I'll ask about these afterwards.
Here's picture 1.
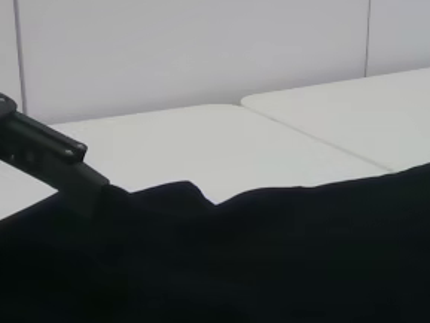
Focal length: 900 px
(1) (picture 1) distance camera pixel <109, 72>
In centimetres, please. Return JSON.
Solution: {"estimate_cm": 86.9}
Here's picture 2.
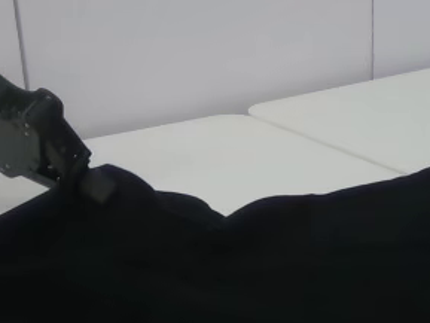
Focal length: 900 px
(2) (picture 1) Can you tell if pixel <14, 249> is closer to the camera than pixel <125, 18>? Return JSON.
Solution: {"estimate": true}
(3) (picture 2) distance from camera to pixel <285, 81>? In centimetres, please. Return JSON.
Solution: {"estimate_cm": 96.0}
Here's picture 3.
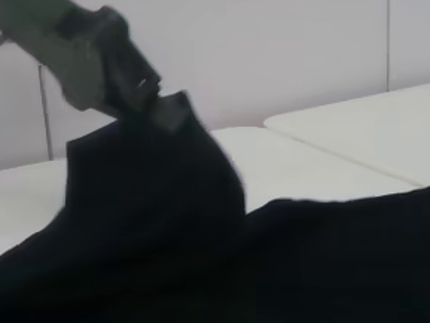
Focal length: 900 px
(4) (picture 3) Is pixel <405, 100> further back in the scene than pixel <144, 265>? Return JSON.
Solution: {"estimate": true}
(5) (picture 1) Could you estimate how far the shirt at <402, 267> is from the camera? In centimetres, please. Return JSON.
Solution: {"estimate_cm": 53.3}
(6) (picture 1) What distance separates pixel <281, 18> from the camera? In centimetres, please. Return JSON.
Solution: {"estimate_cm": 94.4}
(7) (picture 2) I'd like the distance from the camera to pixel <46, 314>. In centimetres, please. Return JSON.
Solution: {"estimate_cm": 48.4}
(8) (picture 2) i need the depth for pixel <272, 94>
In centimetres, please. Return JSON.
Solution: {"estimate_cm": 95.6}
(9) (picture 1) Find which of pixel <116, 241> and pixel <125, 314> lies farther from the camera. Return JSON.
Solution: {"estimate": "pixel <116, 241>"}
